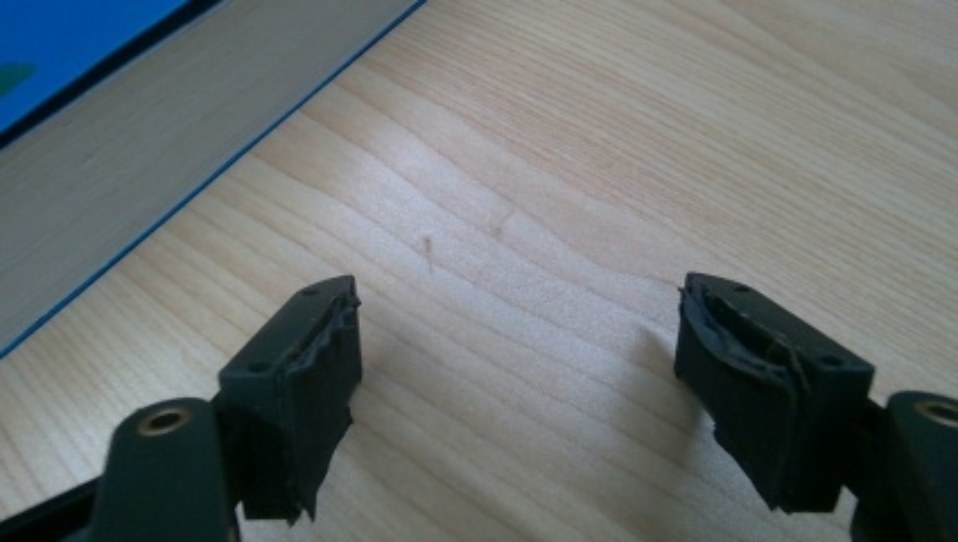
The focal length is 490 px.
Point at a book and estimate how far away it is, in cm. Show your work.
Position in the image: (107, 163)
Edges: (118, 70), (211, 179)
Size in the image = sqrt((211 - 118)^2 + (179 - 70)^2) = 143 px
Real size: about 3.3 cm
Depth = focal length * real size / size in the image = 490 * 3.3 / 143 = 11.3 cm
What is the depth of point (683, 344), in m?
0.087
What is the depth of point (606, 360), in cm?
10.7
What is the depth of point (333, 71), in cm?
14.4
